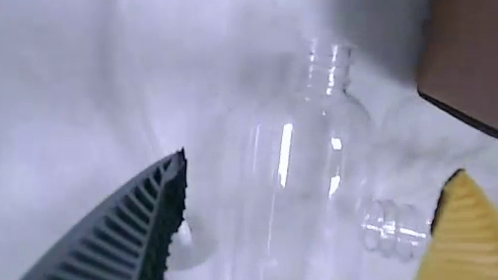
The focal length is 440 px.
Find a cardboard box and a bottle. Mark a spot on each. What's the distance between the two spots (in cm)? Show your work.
Cardboard box: at (477, 73), depth ≈ 12.1 cm
Bottle: at (305, 177), depth ≈ 16.2 cm
Offset across the image ≈ 5.3 cm
Depth offset = 16.2 − 12.1 = 4.1 cm
Distance = √(offset across the image² + depth offset²) = √(5.3² + 4.1²) = 6.7 cm
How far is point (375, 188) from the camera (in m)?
0.164
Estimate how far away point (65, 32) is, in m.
0.150
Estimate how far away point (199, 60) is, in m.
0.153
